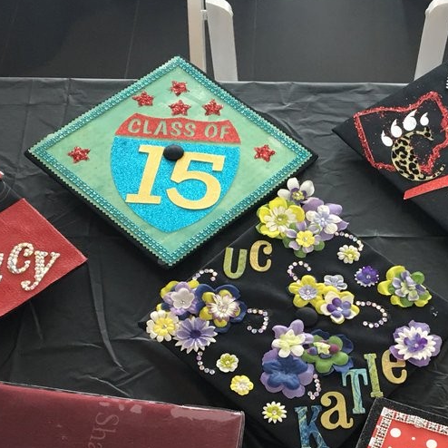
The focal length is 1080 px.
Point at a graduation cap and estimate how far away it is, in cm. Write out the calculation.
Position in the image: (172, 159)
Endpoints: (31, 159), (314, 157)
Apparent size = √((314 - 31)² + (159 - 157)²) = 283 px
Real size ≈ 32.3 cm
Depth = focal length · real size / apparent size = 1080 · 32.3 / 283 = 123.3 cm
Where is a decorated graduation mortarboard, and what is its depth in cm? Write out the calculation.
Position in the image: (303, 322)
Endpoints: (157, 305), (446, 339)
Apparent size = √((446 - 157)² + (339 - 305)²) = 291 px
Real size ≈ 30.1 cm
Depth = focal length · real size / apparent size = 1080 · 30.1 / 291 = 111.7 cm
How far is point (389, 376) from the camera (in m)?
1.089
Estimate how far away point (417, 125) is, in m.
1.270
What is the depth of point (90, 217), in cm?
122.1
